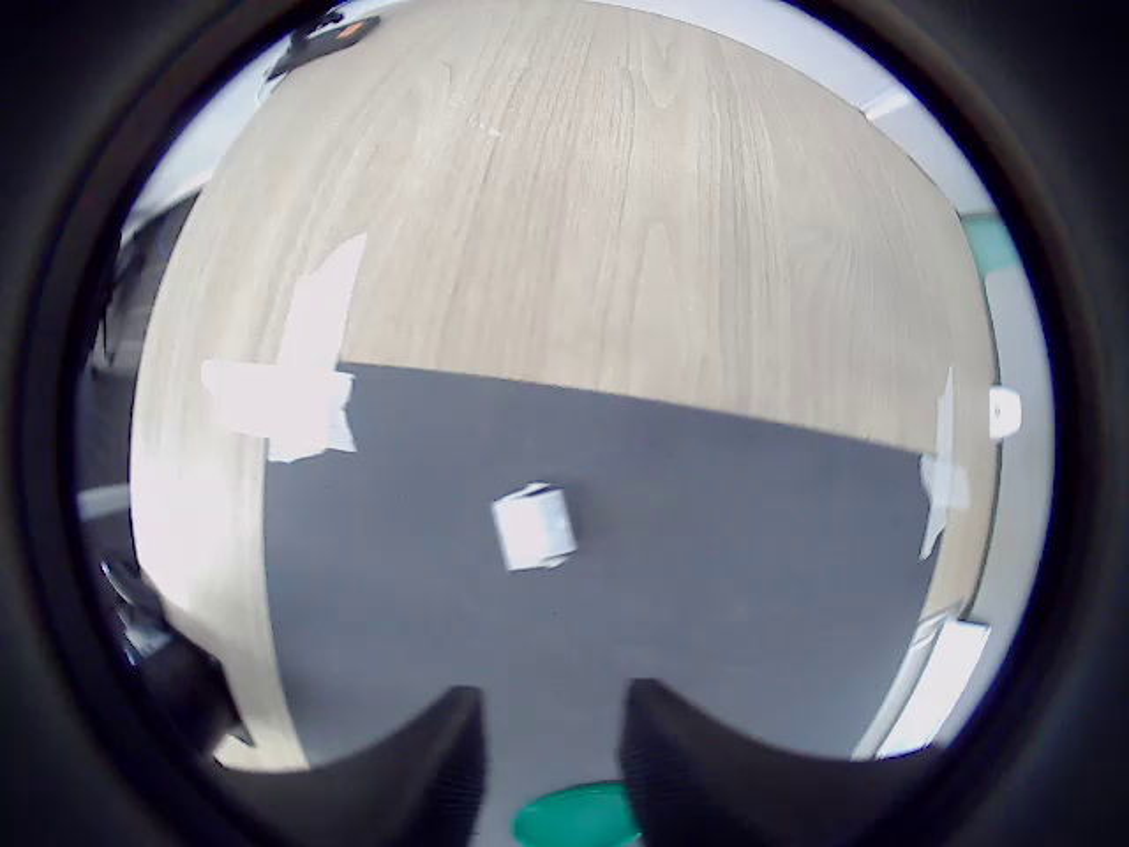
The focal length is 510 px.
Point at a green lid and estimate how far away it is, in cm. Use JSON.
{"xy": [581, 816], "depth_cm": 18.4}
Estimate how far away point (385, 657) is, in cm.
17.4
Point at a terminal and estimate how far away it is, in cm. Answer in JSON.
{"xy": [533, 526], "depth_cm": 17.4}
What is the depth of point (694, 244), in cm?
19.8
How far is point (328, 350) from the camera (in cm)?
17.3
